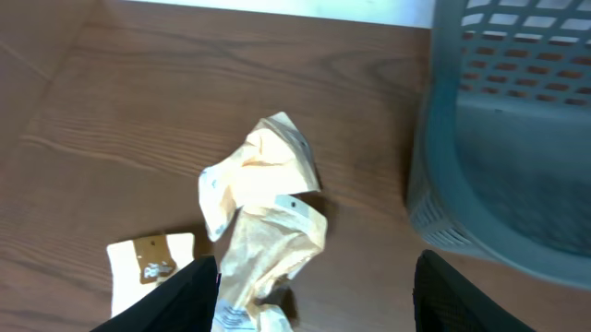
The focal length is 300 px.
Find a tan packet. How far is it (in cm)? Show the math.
Location: (268, 170)
Edge pixels: (200, 198), (308, 145)
Apparent span = √((308 - 200)² + (198 - 145)²) = 120 px
Physical span ≈ 17.8 cm
Depth = focal length · physical span / apparent span = 300 · 17.8 / 120 = 44.5 cm
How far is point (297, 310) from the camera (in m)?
0.400
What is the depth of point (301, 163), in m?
0.426
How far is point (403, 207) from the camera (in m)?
0.432
